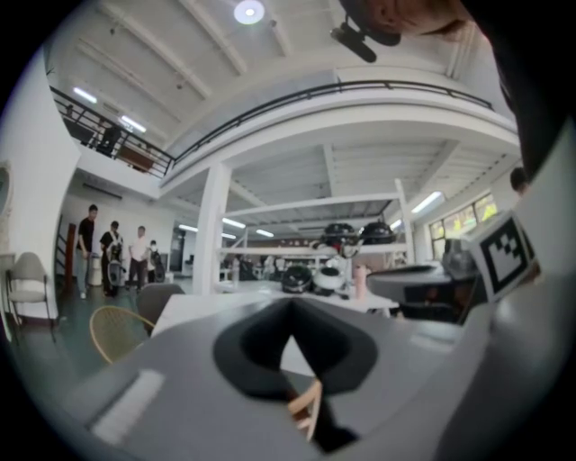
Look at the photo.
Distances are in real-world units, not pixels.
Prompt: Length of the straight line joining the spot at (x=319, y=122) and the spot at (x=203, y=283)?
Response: 217 cm

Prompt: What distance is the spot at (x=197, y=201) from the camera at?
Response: 343 cm

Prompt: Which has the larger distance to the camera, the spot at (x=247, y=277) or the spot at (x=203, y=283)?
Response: the spot at (x=247, y=277)

